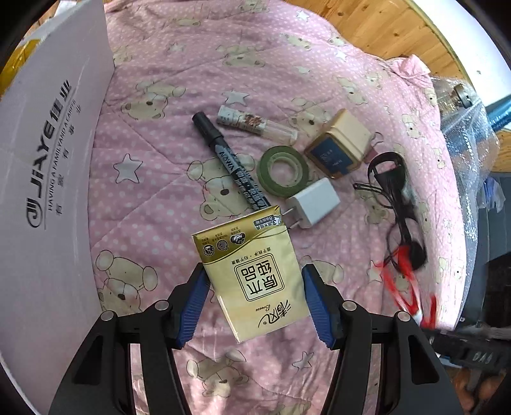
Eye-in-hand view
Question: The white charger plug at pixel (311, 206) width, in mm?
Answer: around 30 mm

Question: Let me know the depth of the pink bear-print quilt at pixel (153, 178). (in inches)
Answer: around 5.8 in

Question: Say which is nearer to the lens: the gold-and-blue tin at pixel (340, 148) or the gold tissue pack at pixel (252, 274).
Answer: the gold tissue pack

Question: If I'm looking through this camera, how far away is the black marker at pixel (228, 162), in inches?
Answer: around 6.2 in

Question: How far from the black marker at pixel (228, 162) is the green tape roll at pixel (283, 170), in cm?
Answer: around 5.3 cm

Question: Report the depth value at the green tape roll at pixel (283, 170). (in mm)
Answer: around 180 mm

